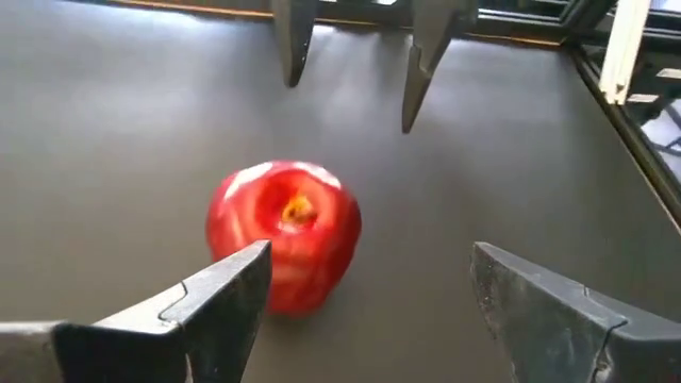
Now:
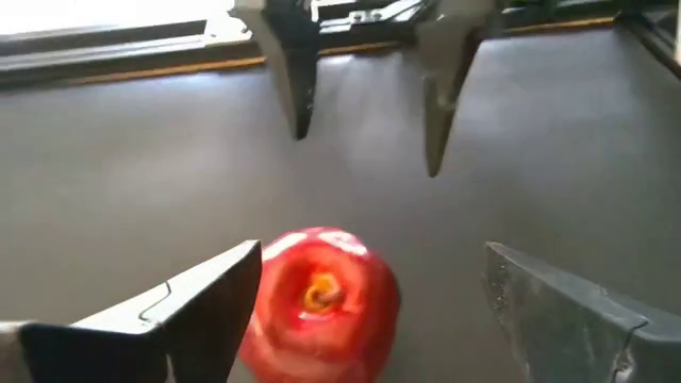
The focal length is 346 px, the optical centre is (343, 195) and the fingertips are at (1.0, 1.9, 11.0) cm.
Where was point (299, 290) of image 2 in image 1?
[278, 206]
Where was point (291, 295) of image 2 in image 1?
[270, 208]
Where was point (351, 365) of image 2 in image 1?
[315, 271]
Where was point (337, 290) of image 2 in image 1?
[311, 211]
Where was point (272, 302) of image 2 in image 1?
[254, 211]
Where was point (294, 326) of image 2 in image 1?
[271, 232]
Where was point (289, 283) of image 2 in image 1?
[270, 199]
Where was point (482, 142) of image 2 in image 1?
[440, 122]
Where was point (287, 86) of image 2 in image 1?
[287, 36]
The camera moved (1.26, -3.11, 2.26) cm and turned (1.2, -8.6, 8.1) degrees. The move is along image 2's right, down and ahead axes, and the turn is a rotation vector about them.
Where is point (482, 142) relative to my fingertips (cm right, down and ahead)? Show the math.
Match in image 1: (440, 122)
Lens distortion: small
With the camera's turn undone = (440, 122) rotated by (-1.2, 8.6, -8.1) degrees = (487, 109)
Disparity in y = 109 - 142 = -33 px
Pixels from centre = 109 - 195 = -86 px
Depth = (focal length * move down - pixels from centre * move ahead) / disparity = (346 * (-3.11) - (-86) * 2.26) / (-33) = (-1076.06 - (-194.36)) / (-33) = -881.7 / (-33) = 26.7 cm
Right of the camera = (x - centre x) * depth / focal length = (482 - 343) * 26.7 / 346 = 10.7 cm
Down from the camera = (y - centre y) * depth / focal length = (142 - 195) * 26.7 / 346 = -4.1 cm
From the fingertips = (right, down, depth) - fingertips = (10.7, -4.1, 26.7) - (1.0, 1.9, 11.0) = (9.7, -6.0, 15.7) cm
If I closed now, would that point be between the fingertips? no
